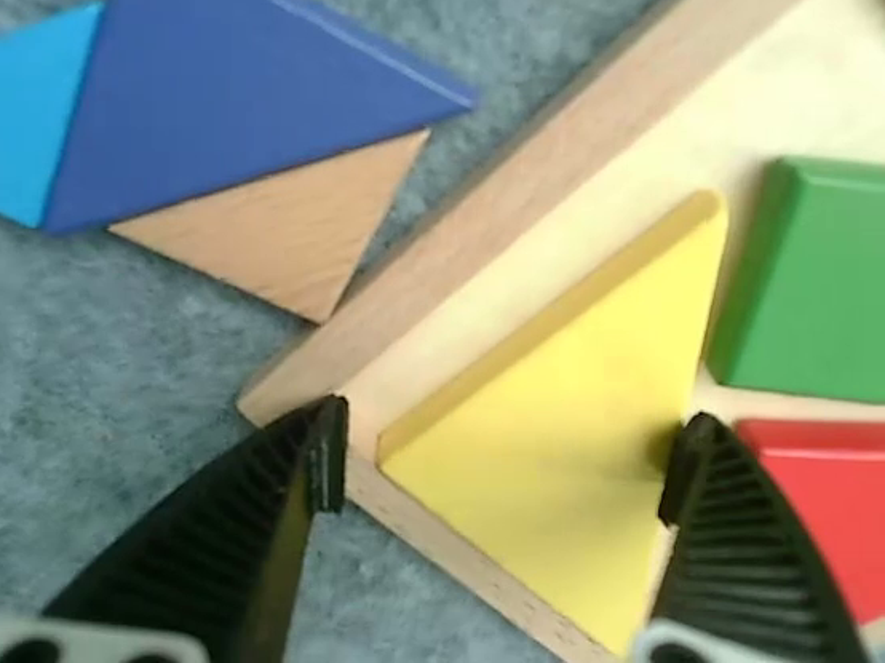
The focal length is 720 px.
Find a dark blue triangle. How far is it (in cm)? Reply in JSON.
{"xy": [232, 74], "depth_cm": 9.1}
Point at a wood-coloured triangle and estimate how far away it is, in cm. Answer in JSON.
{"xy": [270, 234], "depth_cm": 10.3}
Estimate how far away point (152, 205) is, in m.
0.100
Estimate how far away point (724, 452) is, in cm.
10.1
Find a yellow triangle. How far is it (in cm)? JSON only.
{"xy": [580, 377], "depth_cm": 11.1}
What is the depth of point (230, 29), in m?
0.089
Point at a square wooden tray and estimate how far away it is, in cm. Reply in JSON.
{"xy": [551, 152], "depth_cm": 9.6}
